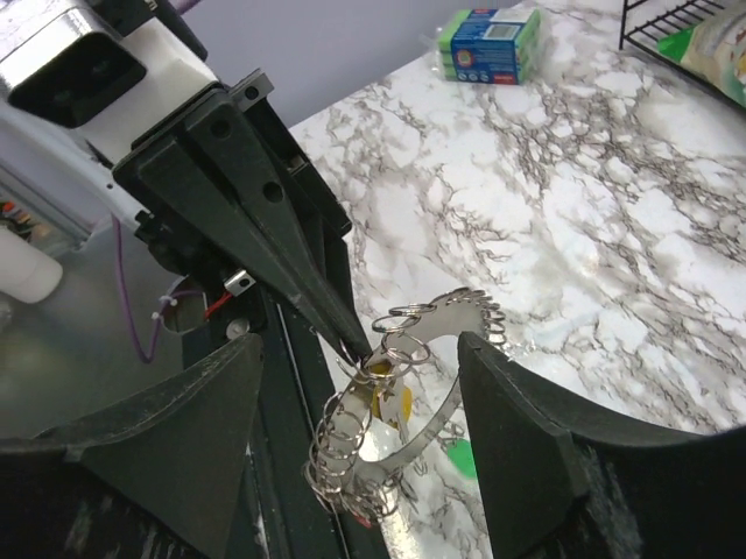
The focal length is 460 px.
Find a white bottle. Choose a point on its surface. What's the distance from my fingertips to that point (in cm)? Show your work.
Where the fingertips would meet: pixel (357, 342), depth: about 14.9 cm
White bottle: pixel (29, 274), depth: about 67.2 cm
Ahead = object depth - fingertip depth = 67.2 - 14.9 = 52.3 cm
Right of the fingertips: about -50.9 cm
Down from the fingertips: about -3.1 cm
Total distance = sqrt(ahead^2 + right^2 + down^2) = sqrt(52.3^2 + (-50.9)^2 + (-3.1)^2) = 73.0 cm
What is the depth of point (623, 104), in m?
0.531
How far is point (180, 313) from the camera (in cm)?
58.6
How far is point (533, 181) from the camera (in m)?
0.513
